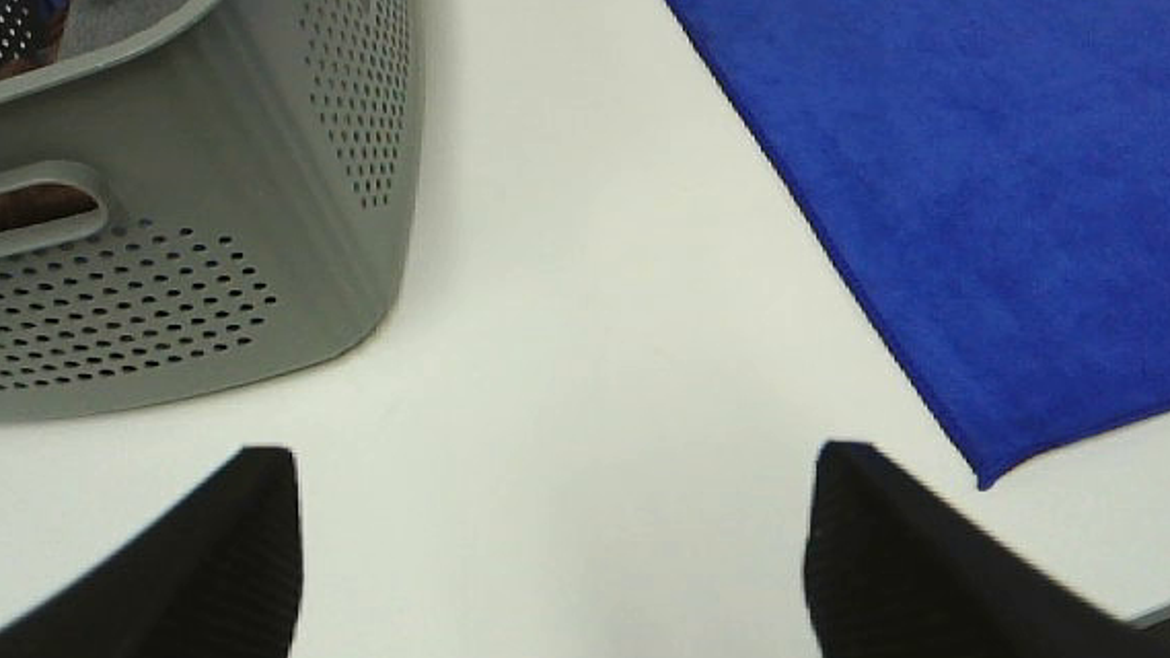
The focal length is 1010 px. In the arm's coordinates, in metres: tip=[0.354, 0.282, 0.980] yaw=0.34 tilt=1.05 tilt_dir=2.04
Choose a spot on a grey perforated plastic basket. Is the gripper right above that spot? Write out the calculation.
Grey perforated plastic basket: pixel (167, 210)
Where the gripper would land: below the image
Offset right in the image ≈ -0.167 m
Offset up in the image ≈ 0.188 m
Image right, in the arm's axes = (cos(yaw), sin(yaw)) = (cos(0.34), sin(0.34)) = (0.943, 0.333)
Image up, in the arm's axes = (-sin(yaw), cos(yaw)) = (-0.333, 0.943)
Move = offset right * image right + offset up * image up = -0.167 * (0.943, 0.333) + 0.188 * (-0.333, 0.943) = (-0.220, 0.122) m
Goal = tip + move = (0.354, 0.282) + (-0.220, 0.122) = (0.134, 0.404) m
Length of the move = sqrt((-0.220)^2 + 0.122^2) = 0.252 m
Lined up (within 0.02 m)? 0.252 >= 0.02, so no
